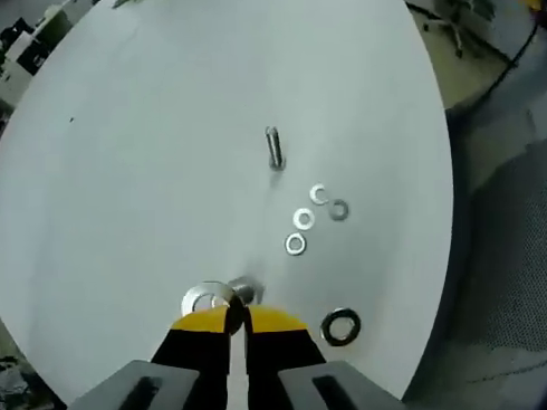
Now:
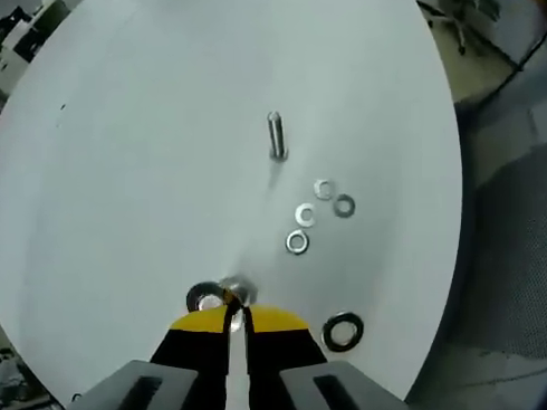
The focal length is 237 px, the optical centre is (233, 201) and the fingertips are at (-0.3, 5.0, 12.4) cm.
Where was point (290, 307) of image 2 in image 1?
[290, 308]
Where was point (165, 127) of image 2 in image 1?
[169, 139]
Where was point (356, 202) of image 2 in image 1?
[351, 207]
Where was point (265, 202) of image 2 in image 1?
[264, 209]
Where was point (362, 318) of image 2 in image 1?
[359, 314]
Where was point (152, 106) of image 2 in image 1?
[156, 118]
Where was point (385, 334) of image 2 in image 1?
[383, 332]
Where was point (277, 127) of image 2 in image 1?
[274, 141]
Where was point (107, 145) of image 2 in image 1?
[114, 156]
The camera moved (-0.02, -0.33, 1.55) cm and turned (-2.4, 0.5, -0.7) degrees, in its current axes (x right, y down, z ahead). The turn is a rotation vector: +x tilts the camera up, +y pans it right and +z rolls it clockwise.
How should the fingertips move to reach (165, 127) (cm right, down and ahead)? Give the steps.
Match in image 1: (169, 139)
Lens distortion: small
With the camera's turn undone = (169, 139) rotated by (2.4, -0.5, 0.7) degrees = (167, 127)
Disparity in x = 167 - 165 = 2 px, too small to triangulate
Depth by eye ≈ 24.8 cm
Right of the camera ≈ -7.6 cm
Down from the camera ≈ -8.3 cm
From the fingertips = (right, down, depth) - fingertips = (-7.6, -8.3, 24.8) - (-0.3, 5.0, 12.4) = (-7.3, -13.3, 12.4) cm
Would the fingertips close on that exact spot? no
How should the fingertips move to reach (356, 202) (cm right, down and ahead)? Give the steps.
Match in image 1: (351, 207)
Lens distortion: too large to triangulate
Depth by eye ≈ 18.4 cm
Right of the camera ≈ 10.6 cm
Down from the camera ≈ 0.1 cm
From the fingertips = (right, down, depth) - fingertips = (10.6, 0.1, 18.4) - (-0.3, 5.0, 12.4) = (10.9, -4.9, 6.0) cm
Would the fingertips close on that exact spot? no
